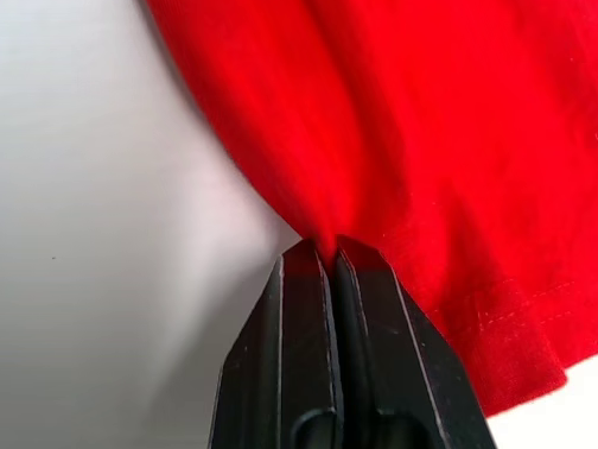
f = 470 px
The distance between the lens and pixel (99,356) is 8.4 cm.
The picture puts pixel (534,107) at a depth of 11.8 cm.
The picture puts pixel (61,366) at a depth of 8.3 cm.
The range from the camera to pixel (572,236) is 11.2 cm.
The range from the camera to pixel (6,391) is 8.1 cm.
The estimated depth of pixel (234,105) from the camera is 9.4 cm.
Pixel (223,210) is at a depth of 9.4 cm.
